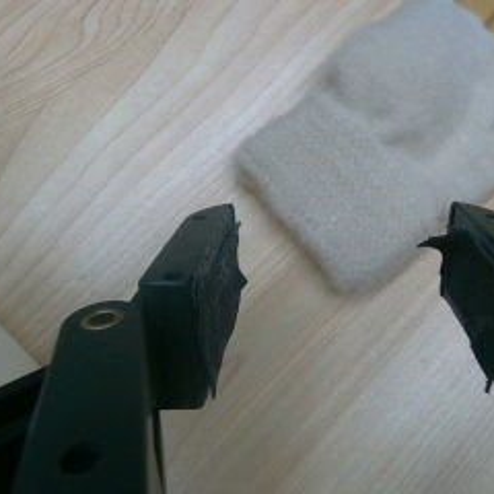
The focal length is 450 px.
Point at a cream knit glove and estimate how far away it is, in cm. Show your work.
Pixel: (392, 155)
Edges: (361, 29), (493, 190)
Size in pixels = sqrt((493 - 361)**2 + (190 - 29)**2) = 208 px
True size ~ 8.8 cm
Depth = focal length * true size / size in pixels = 450 * 8.8 / 208 = 19.0 cm
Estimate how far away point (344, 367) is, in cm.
17.0
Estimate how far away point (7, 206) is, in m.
0.172
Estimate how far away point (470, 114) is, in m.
0.195
